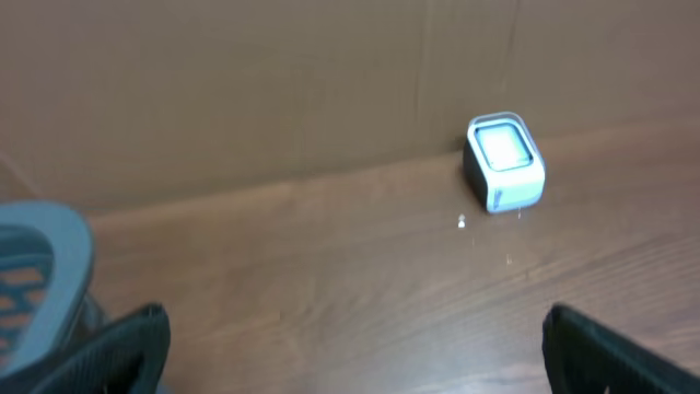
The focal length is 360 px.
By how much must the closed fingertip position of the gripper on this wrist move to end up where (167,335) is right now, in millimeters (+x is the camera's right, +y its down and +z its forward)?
(-47, 2, -4)

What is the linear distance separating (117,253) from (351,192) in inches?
15.04

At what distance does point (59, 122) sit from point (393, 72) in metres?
0.494

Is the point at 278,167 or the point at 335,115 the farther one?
the point at 278,167

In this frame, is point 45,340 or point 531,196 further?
point 531,196

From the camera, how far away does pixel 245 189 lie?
0.629 metres

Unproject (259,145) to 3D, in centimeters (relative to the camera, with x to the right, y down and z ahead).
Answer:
(-15.3, -8.8, 59.0)

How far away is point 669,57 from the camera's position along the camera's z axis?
59.8cm

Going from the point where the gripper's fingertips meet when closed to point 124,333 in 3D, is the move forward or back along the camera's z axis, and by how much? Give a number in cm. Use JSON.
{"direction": "back", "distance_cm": 2.3}

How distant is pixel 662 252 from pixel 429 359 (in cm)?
34.9

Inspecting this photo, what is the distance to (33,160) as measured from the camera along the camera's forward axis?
0.541 meters

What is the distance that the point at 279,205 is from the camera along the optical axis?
594 millimetres

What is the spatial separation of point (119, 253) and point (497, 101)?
0.663m

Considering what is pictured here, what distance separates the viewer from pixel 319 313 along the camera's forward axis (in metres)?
0.451

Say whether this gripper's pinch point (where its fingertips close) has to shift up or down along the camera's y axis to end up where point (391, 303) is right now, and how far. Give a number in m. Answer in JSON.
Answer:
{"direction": "down", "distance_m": 0.100}

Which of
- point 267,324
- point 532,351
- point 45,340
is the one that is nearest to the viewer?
point 45,340

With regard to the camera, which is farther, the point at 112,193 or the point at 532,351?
the point at 112,193

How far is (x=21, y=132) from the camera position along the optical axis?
0.510 m

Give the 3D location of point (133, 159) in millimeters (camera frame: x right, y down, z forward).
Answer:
(-352, -63, 569)

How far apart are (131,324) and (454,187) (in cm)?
55.8

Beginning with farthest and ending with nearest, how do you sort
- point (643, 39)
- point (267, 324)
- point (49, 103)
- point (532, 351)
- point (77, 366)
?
point (643, 39), point (49, 103), point (267, 324), point (532, 351), point (77, 366)

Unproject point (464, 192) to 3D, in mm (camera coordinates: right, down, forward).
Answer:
(182, -10, 577)

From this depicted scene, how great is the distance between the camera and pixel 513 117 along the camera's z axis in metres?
0.552

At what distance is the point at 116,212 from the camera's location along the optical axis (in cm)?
61.8

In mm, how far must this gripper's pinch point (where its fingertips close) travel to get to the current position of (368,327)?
358

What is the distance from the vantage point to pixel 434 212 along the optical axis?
552 millimetres

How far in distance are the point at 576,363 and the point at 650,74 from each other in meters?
0.757
